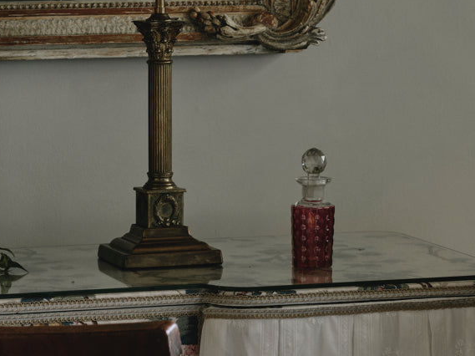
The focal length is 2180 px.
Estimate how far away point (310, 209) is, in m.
2.872
